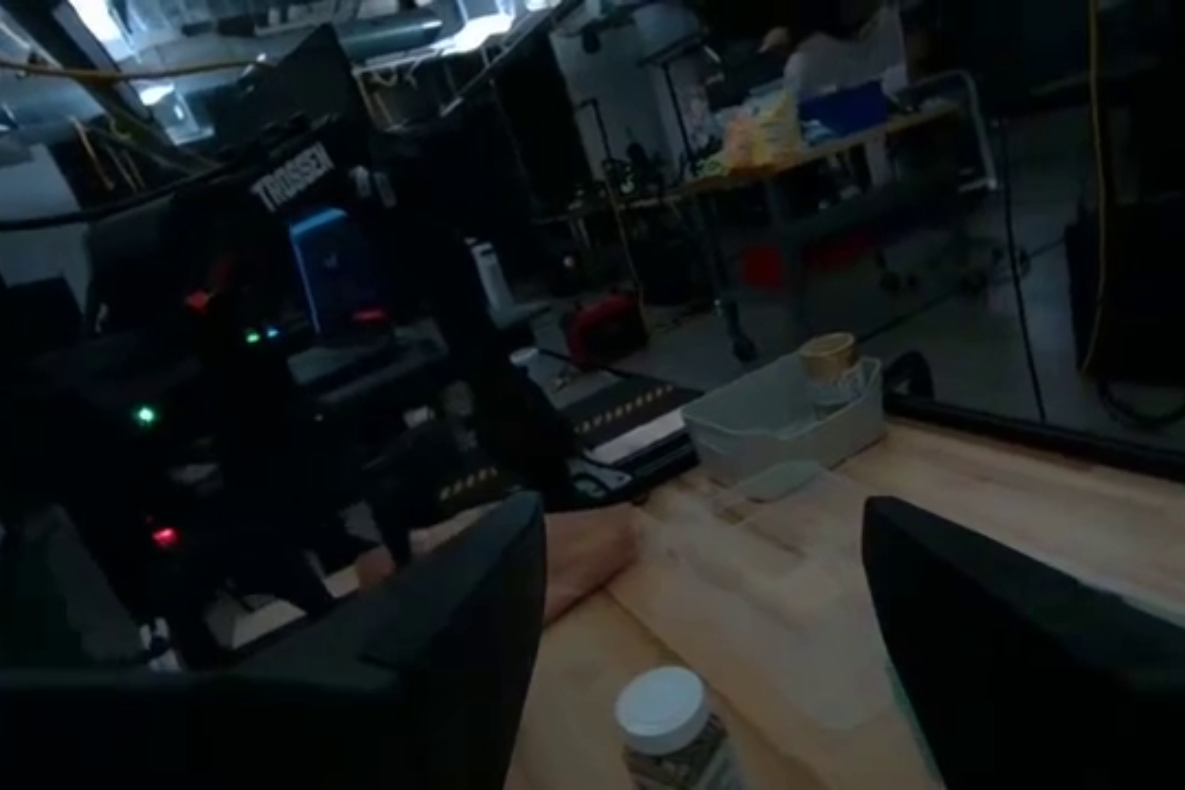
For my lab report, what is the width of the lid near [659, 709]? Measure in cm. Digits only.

4.3

